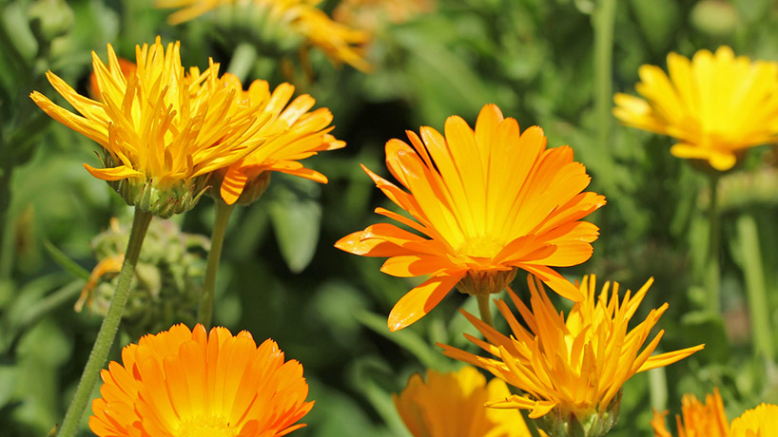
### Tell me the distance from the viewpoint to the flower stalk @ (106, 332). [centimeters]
36.7 cm

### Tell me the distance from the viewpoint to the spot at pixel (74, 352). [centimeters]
56.6 cm

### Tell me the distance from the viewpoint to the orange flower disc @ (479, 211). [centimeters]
39.5 cm

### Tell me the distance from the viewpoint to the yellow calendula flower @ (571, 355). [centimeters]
36.8 cm

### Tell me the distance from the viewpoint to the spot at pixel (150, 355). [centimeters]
36.3 cm

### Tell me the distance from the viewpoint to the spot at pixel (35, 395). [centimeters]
52.0 cm

